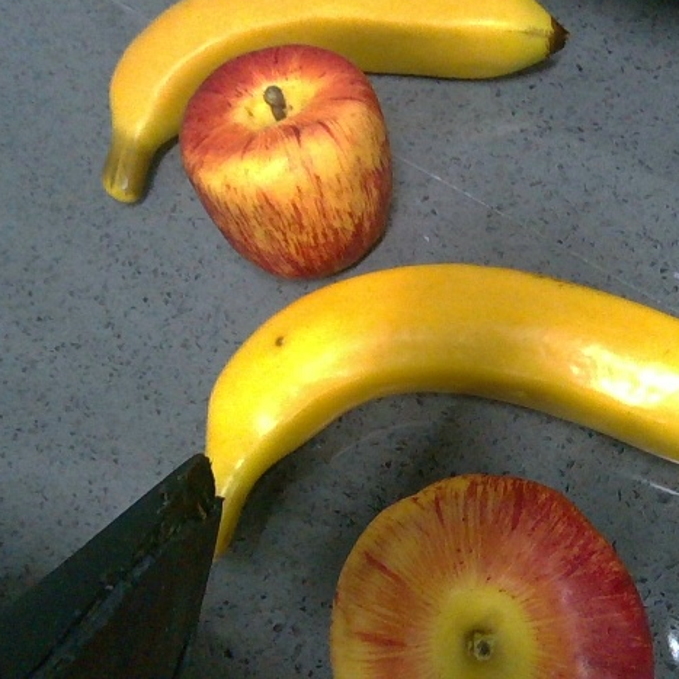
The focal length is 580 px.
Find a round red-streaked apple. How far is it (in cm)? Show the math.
Pixel: (492, 592)
Edge pixels: (340, 577), (628, 577)
Apparent span = 628 - 340 = 288 px
Real span ≈ 5.9 cm
Depth = focal length * real span / apparent span = 580 * 5.9 / 288 = 11.9 cm
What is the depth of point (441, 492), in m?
0.125
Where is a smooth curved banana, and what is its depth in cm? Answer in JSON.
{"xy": [509, 352], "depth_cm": 16.3}
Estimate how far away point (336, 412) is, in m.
0.176
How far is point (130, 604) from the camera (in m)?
0.069
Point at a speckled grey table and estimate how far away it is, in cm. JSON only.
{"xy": [42, 346], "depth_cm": 22.8}
